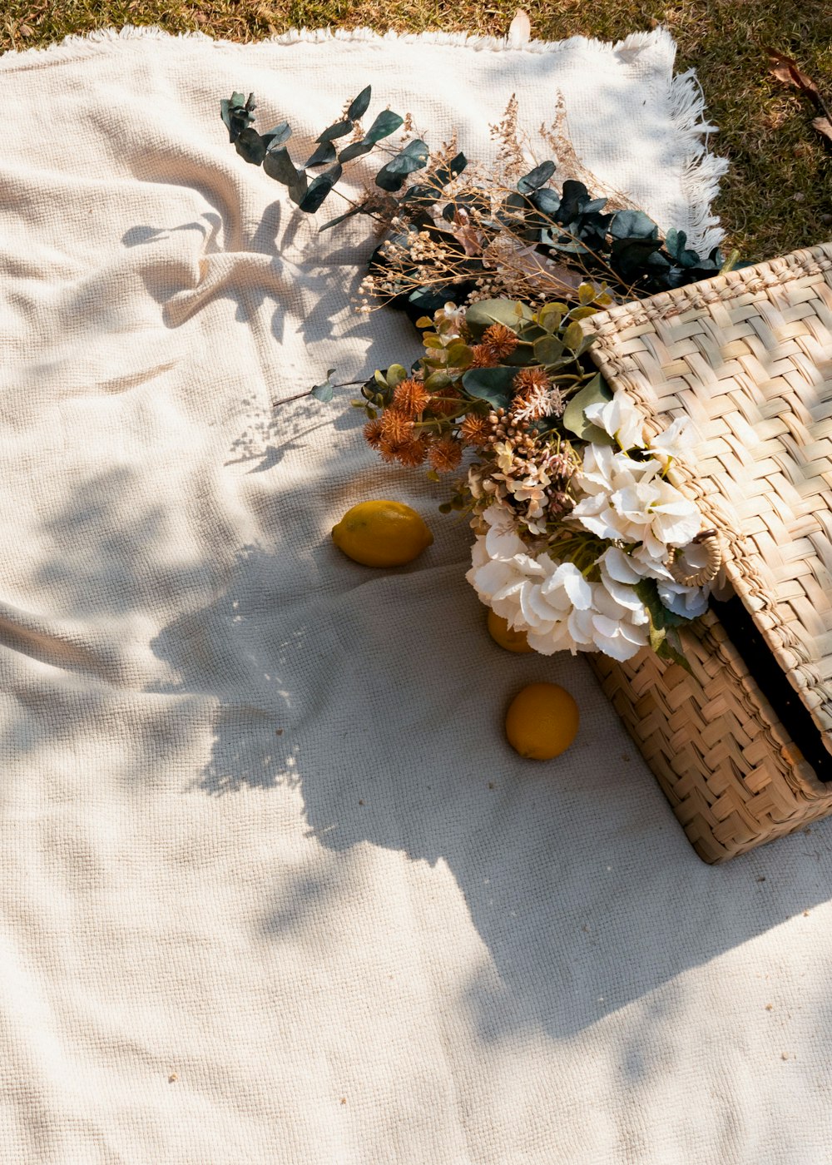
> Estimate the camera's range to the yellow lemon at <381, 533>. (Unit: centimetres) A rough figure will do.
128
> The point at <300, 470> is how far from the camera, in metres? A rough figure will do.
1.35
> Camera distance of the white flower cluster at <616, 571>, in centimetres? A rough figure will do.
108
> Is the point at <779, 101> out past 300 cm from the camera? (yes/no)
no
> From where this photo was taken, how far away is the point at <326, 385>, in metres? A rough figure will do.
1.35
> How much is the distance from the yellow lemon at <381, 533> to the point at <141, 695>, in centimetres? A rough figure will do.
24
